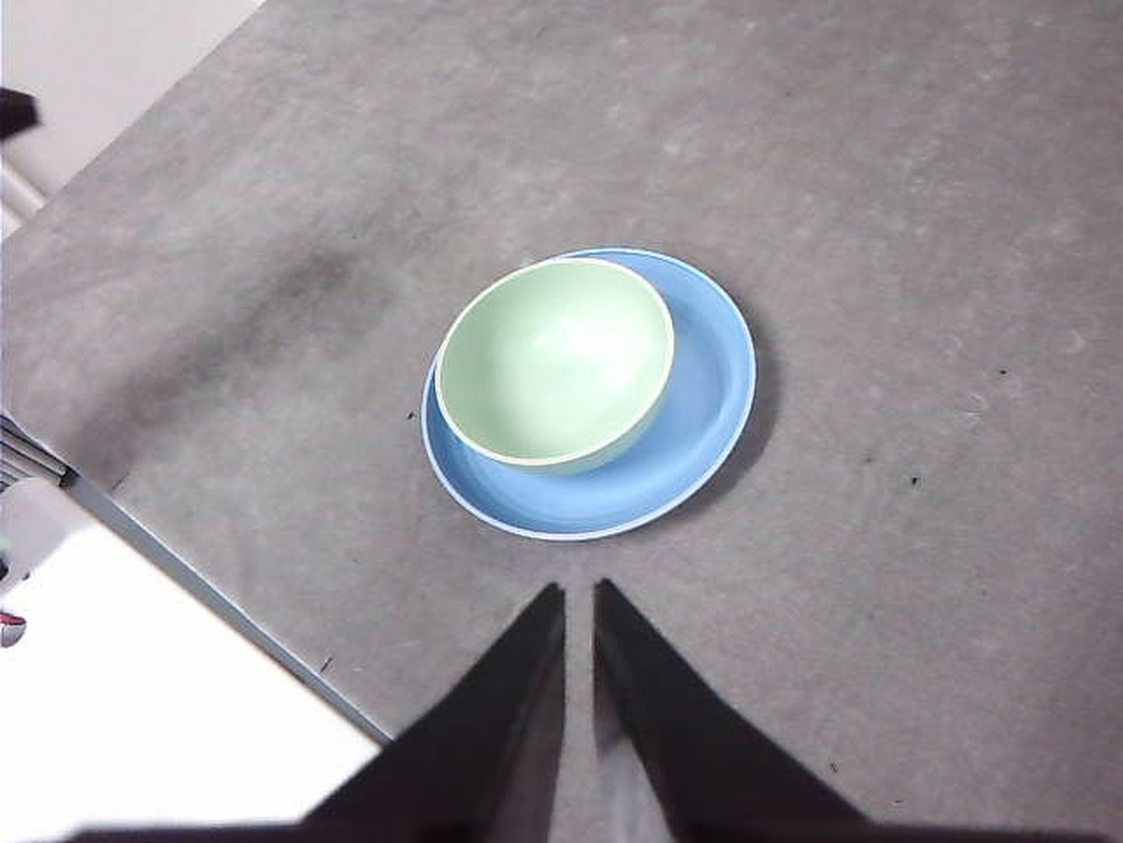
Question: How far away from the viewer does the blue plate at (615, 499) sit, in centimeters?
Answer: 43.6 cm.

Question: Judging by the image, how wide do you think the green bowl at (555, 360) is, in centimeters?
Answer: 13.3 cm.

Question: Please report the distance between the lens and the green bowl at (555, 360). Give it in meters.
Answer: 0.482 m.

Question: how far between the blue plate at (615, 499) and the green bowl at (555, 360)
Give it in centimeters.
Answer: 9.9 cm.

